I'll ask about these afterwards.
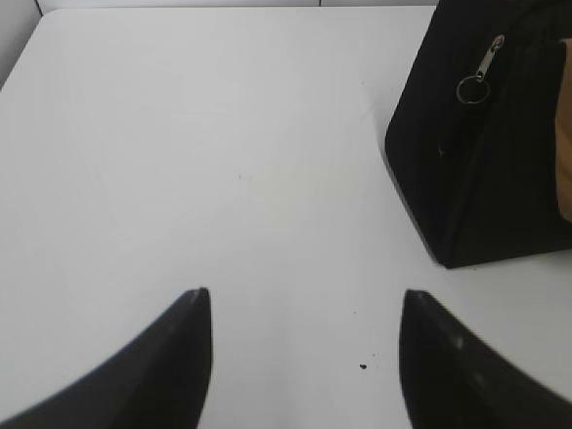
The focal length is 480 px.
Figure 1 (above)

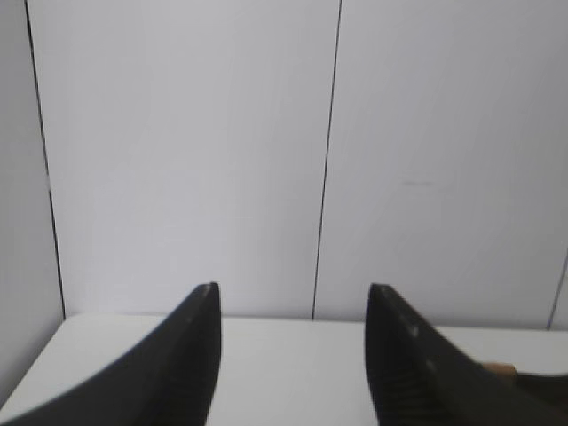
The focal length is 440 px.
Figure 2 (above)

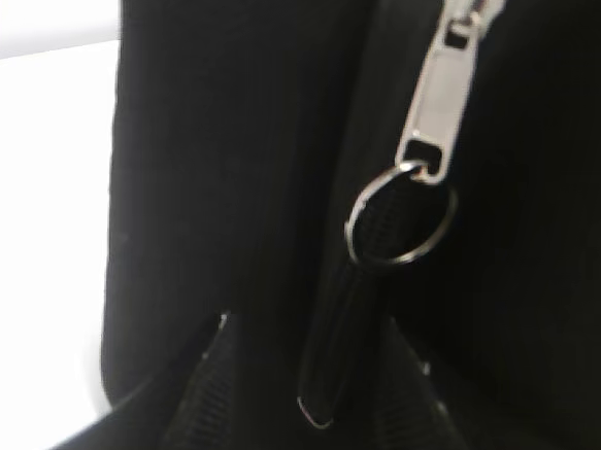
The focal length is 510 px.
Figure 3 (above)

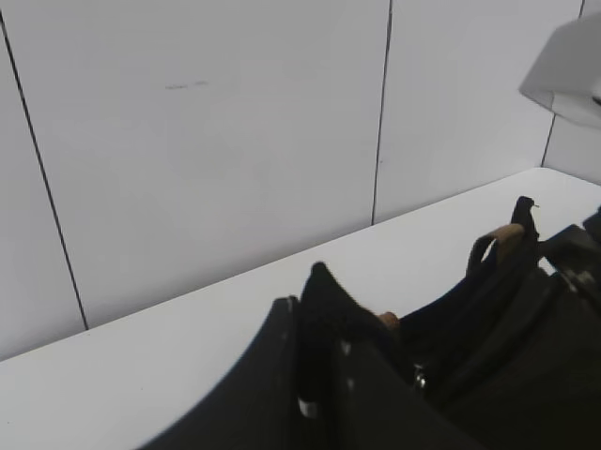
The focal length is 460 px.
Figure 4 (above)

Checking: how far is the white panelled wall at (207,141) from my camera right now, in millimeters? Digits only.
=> 514
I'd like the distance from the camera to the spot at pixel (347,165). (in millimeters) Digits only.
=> 640
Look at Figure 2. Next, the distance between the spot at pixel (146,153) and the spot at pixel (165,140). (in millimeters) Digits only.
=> 35
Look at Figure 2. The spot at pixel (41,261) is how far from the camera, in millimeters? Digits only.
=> 648
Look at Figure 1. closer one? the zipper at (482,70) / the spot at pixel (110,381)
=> spot at pixel (110,381)
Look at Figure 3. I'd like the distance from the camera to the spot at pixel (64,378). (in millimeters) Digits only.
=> 199
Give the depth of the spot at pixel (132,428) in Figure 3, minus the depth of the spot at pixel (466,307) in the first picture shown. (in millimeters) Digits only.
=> -313
